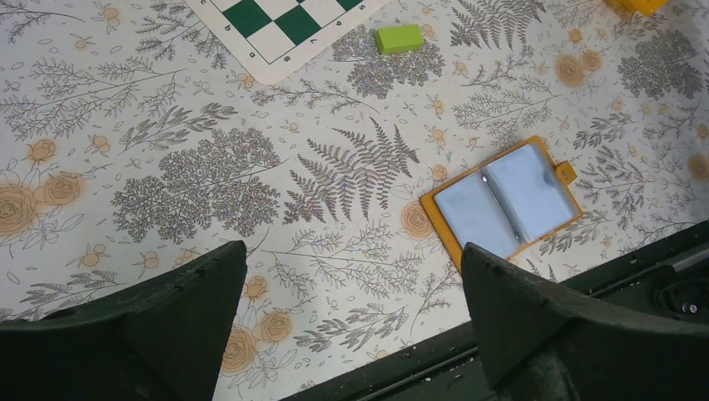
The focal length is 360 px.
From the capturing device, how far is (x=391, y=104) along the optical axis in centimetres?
39.0

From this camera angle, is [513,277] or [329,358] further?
[329,358]

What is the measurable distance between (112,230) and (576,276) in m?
0.472

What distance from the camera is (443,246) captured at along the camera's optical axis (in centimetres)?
37.1

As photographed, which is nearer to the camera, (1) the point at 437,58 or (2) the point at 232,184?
(2) the point at 232,184

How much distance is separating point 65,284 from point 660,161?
2.175 feet

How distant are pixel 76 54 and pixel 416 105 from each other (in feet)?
1.098

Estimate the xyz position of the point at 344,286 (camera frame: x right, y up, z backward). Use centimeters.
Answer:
(-1.2, -7.9, -34.2)

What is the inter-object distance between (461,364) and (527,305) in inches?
11.80

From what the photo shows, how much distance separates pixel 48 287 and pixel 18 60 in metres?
0.205

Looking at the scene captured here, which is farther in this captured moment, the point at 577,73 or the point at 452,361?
the point at 577,73

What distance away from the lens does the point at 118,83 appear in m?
0.333

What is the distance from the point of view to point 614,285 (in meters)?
0.411

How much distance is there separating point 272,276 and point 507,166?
267 mm

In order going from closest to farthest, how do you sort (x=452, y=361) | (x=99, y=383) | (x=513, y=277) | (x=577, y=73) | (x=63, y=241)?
(x=99, y=383) → (x=513, y=277) → (x=63, y=241) → (x=452, y=361) → (x=577, y=73)

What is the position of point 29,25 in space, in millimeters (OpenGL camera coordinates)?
(-299, 164, -327)

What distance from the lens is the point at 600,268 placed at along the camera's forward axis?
0.411m

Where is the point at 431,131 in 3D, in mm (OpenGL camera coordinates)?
(82, 80, -394)

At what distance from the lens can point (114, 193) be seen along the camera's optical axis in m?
0.315

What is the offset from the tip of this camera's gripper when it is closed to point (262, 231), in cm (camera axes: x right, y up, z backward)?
(-8.5, -0.7, -18.7)

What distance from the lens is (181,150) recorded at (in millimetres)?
334

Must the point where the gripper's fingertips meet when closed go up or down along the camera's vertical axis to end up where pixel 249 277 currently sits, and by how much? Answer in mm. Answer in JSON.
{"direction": "down", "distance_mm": 48}

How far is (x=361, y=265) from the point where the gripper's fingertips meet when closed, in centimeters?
20.5

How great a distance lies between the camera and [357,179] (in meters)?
0.365

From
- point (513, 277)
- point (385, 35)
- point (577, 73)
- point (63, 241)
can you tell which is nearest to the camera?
point (513, 277)

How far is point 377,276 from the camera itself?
0.351m

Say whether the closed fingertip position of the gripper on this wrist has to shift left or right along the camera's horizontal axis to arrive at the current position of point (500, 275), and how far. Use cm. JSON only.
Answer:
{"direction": "right", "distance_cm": 4.6}
